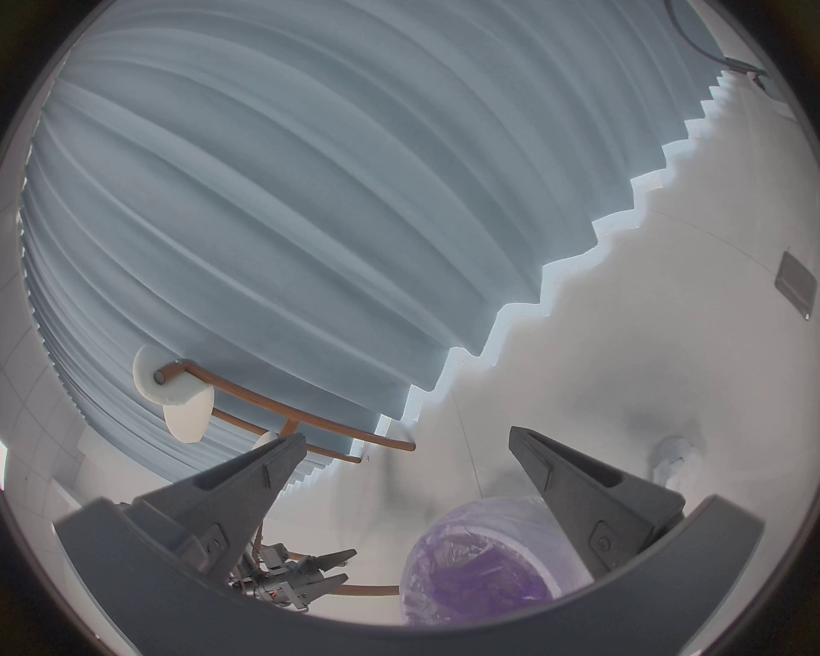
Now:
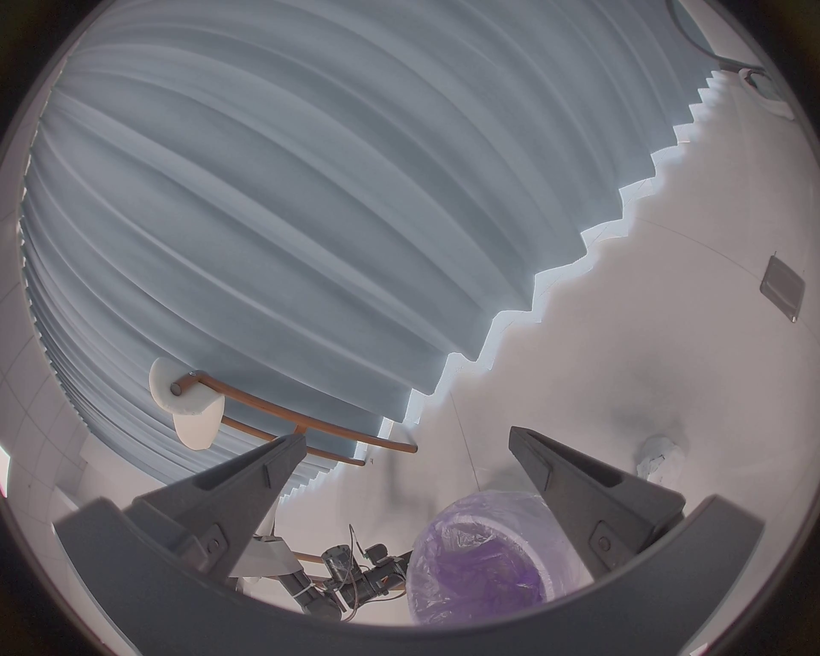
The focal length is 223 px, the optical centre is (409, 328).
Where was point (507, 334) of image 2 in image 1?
[513, 328]
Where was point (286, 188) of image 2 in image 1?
[281, 165]
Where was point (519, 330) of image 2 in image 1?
[526, 324]
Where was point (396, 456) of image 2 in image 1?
[393, 454]
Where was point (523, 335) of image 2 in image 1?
[530, 329]
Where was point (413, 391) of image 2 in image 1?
[412, 387]
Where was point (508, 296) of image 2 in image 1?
[515, 286]
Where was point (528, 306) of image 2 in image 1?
[537, 298]
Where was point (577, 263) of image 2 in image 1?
[587, 254]
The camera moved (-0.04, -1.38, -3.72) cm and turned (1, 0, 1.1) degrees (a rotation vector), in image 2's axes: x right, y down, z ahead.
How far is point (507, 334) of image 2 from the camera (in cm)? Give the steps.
In image 1: (513, 328)
Lens distortion: small
Without the rotation = (513, 328) rotated by (-1, 0, -1.1) degrees = (513, 330)
Disparity in x = 513 − 507 = 6 px, too small to triangulate
Depth by eye ≈ 62.0 cm
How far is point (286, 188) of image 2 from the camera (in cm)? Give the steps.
In image 1: (281, 165)
Lens distortion: too large to triangulate
Depth by eye ≈ 36.2 cm
